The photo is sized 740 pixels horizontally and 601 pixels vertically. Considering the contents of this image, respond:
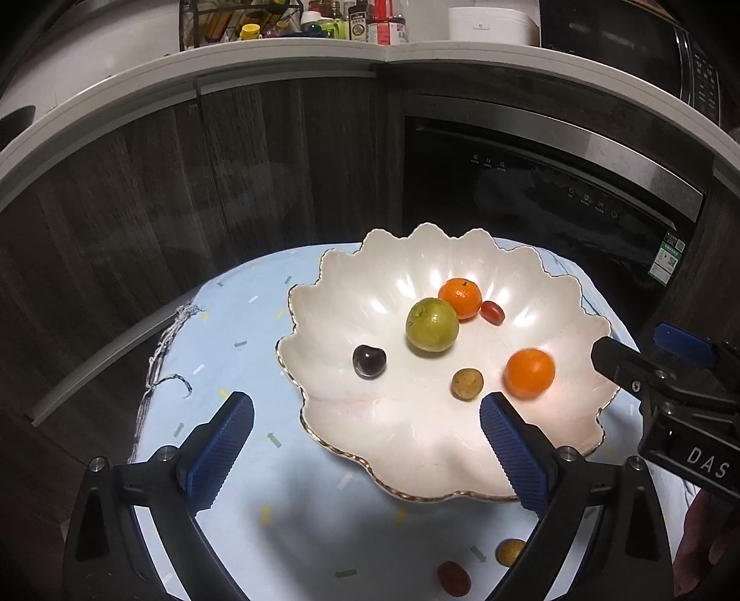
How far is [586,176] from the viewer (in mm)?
303

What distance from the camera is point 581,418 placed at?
0.511ft

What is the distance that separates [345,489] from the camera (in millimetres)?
177

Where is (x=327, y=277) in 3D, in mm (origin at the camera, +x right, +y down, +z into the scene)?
(-35, -36, 267)

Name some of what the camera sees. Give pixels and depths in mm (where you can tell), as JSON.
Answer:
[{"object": "red fruit", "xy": [453, 578]}, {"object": "brownish-yellow fruit", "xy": [510, 551]}, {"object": "white scalloped plate", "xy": [370, 268], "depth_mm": 297}, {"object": "small red tomato", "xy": [492, 312], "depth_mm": 277}, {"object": "pale blue cloth", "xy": [222, 333], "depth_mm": 288}, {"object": "dark cherry", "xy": [368, 361], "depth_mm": 232}]

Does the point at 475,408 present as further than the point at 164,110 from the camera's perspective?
No

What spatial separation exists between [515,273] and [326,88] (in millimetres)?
446

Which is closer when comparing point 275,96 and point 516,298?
point 516,298

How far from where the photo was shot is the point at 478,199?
19.26 inches

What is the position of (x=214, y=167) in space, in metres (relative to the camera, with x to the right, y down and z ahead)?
(-0.230, -0.228, 0.350)

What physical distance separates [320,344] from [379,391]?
0.208 feet

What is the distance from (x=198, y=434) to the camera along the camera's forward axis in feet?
0.239

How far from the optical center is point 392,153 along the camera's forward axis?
566mm

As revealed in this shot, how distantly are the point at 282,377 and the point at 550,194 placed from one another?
1.584 feet

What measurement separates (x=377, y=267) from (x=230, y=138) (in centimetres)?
31.4

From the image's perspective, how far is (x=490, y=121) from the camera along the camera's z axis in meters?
0.371

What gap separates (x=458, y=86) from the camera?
36.9 centimetres

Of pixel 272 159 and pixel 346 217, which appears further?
pixel 346 217
